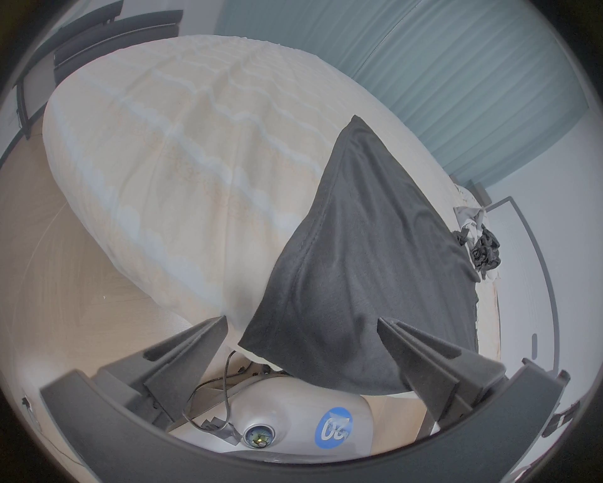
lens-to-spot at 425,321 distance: 0.15 m
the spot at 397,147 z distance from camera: 0.40 m
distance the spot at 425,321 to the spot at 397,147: 0.47 m
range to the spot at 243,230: 0.10 m
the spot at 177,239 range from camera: 0.08 m
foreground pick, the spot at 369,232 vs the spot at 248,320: the spot at 248,320
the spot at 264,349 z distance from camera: 0.10 m
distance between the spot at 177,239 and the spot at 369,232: 0.16 m
